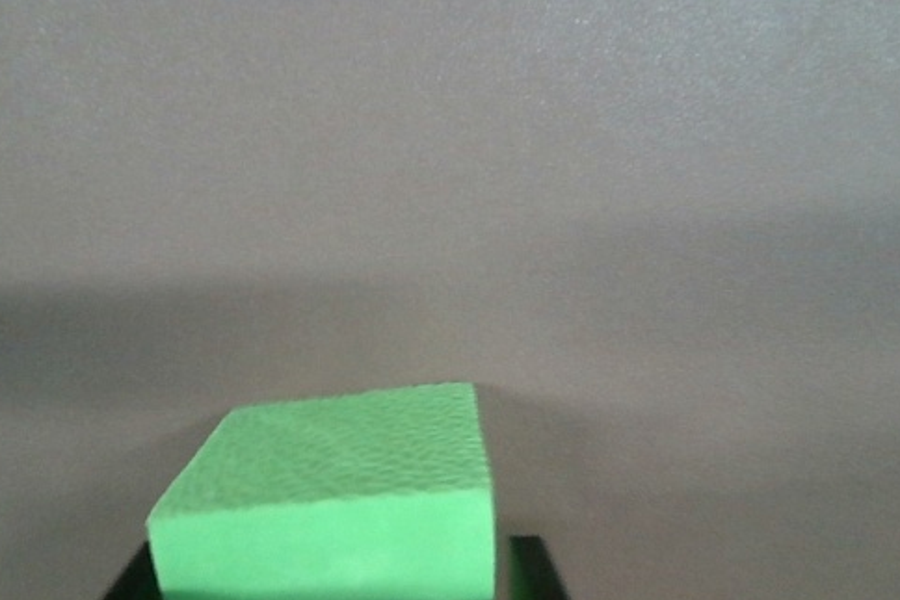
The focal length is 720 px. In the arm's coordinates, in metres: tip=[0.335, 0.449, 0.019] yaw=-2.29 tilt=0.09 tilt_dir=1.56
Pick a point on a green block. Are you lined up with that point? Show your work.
Green block: at (330, 565)
Spot straight below the gripper: (345, 559)
Gap right in the image ≈ 0.003 m
Gap up in the image ≈ 0.022 m
Image right, in the arm's axes = (cos(yaw), sin(yaw)) = (cos(-2.29), sin(-2.29)) = (-0.659, -0.752)
Image up, in the arm's axes = (-sin(yaw), cos(yaw)) = (0.752, -0.659)
Move = gap right · image right + gap up · image up = 0.003 · (-0.659, -0.752) + 0.022 · (0.752, -0.659) = (0.015, -0.017) m
Goal = tip + move = (0.335, 0.449) + (0.015, -0.017) = (0.350, 0.432) m
Length of the move = √(0.015² + (-0.017)²) = 0.023 m
Lined up (within 0.02 m)? 0.023 ≥ 0.02, so no
